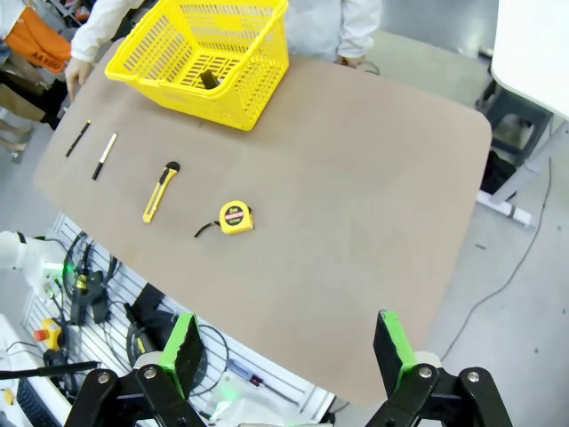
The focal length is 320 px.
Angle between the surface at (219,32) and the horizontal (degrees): 83°
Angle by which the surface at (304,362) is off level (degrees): 0°
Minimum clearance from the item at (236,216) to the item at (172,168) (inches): 4.6 inches
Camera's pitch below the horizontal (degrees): 68°
